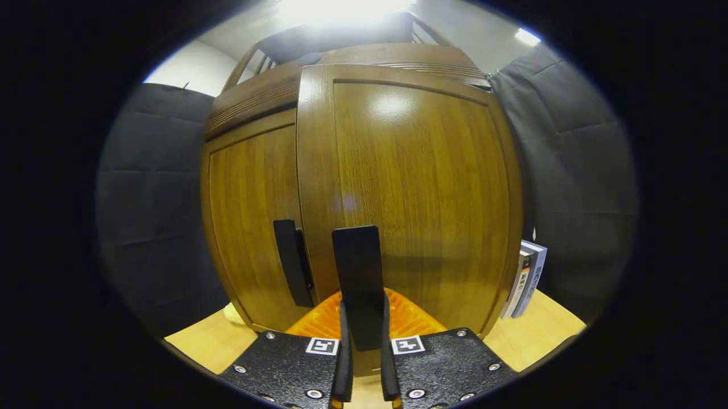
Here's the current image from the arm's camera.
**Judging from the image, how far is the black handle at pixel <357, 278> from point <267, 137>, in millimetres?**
distance from the black handle at pixel <357, 278> to point <267, 137> is roughly 248 millimetres

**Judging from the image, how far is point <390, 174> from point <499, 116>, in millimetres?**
distance from point <390, 174> to point <499, 116> is roughly 217 millimetres

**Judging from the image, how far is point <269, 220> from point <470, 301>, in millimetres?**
distance from point <269, 220> to point <470, 301> is roughly 327 millimetres

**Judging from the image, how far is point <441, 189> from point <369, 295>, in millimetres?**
distance from point <441, 189> to point <369, 295> is roughly 143 millimetres

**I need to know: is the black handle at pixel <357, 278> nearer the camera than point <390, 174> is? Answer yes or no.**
yes

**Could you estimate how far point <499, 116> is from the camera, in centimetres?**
The distance between the lens and point <499, 116> is 18.7 centimetres.

